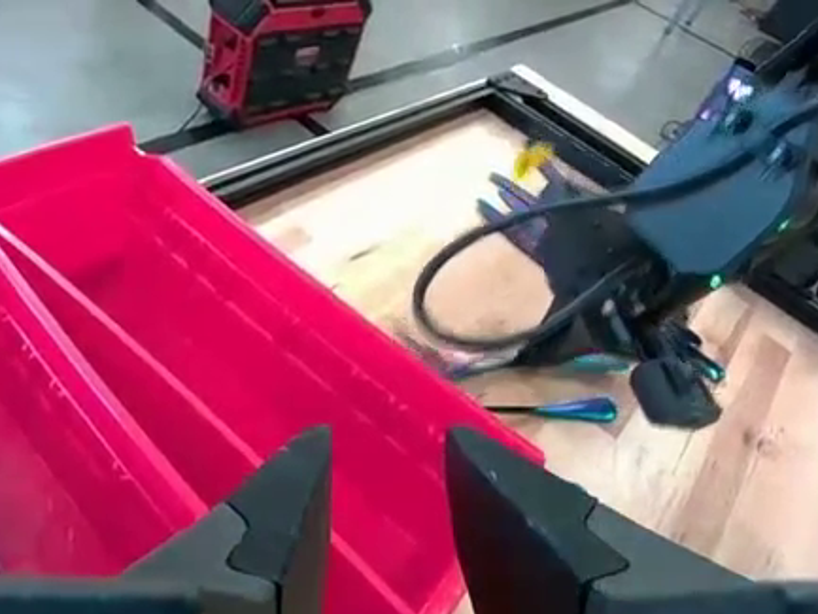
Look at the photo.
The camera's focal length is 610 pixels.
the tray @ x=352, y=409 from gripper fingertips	22 cm
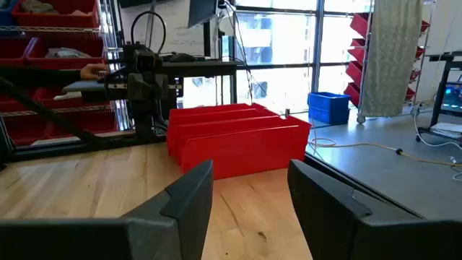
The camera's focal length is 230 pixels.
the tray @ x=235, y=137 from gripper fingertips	34 cm
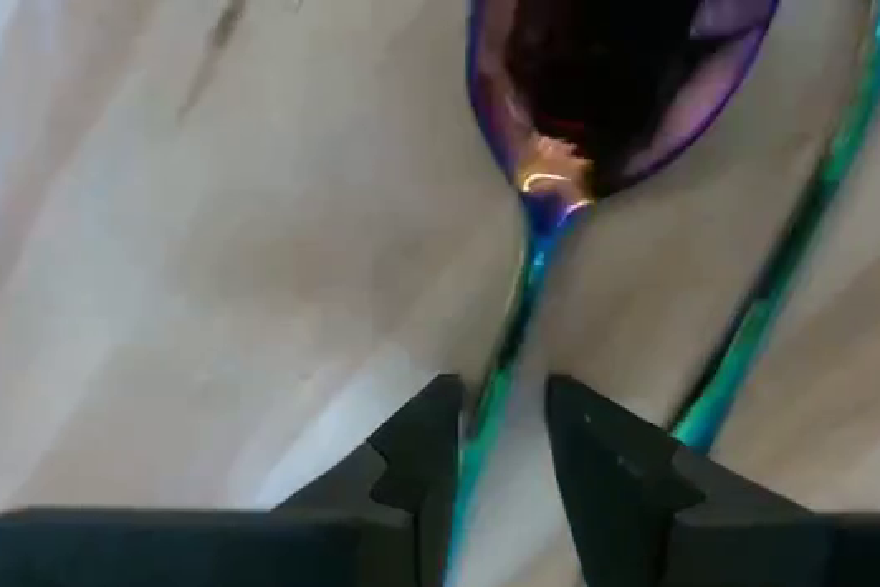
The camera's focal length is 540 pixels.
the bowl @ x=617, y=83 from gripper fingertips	6 cm
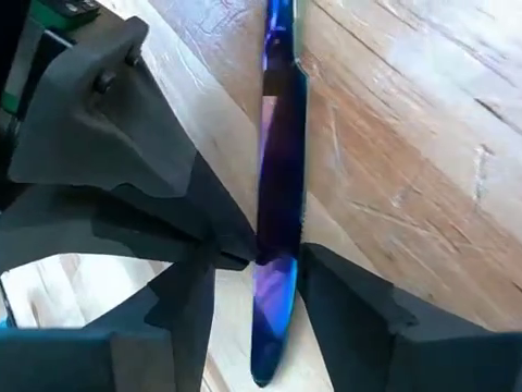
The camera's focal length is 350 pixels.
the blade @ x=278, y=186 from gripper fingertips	3 cm
